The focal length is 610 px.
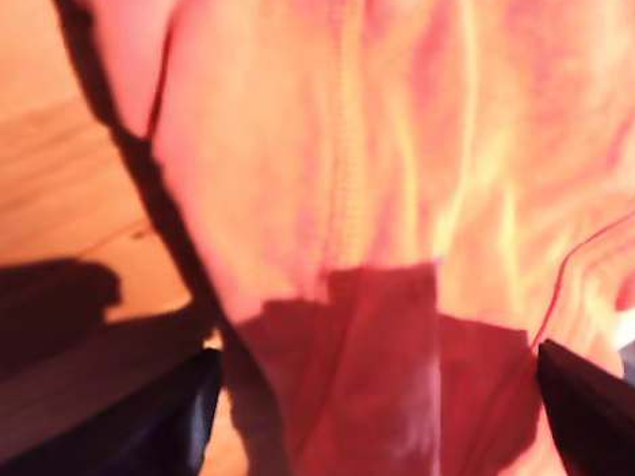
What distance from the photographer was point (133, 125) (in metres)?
0.115

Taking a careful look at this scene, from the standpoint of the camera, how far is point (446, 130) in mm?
140

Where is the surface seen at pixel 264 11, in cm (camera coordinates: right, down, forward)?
(-1.0, -4.3, 11.7)

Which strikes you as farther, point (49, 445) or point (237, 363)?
point (237, 363)

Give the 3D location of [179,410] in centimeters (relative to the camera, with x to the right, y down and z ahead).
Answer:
(-2.4, 3.0, 11.0)

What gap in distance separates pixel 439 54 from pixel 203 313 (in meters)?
0.077

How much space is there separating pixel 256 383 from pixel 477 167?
0.075 metres

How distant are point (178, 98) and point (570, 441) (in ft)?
0.321

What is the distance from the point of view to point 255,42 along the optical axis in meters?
0.119

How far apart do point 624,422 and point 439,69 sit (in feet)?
0.265

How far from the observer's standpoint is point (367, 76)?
128 millimetres

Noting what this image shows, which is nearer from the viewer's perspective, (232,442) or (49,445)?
(49,445)

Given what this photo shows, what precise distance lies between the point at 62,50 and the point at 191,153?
0.027 metres

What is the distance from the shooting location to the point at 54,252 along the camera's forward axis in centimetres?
12.0

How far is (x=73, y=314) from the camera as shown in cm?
12.5

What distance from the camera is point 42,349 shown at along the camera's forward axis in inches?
4.95

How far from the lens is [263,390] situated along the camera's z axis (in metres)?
0.149

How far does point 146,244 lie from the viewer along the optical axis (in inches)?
4.92

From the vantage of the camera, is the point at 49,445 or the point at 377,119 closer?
the point at 49,445

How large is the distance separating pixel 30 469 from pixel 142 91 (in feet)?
0.213

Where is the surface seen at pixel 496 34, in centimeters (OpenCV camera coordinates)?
(4.2, -4.8, 14.0)
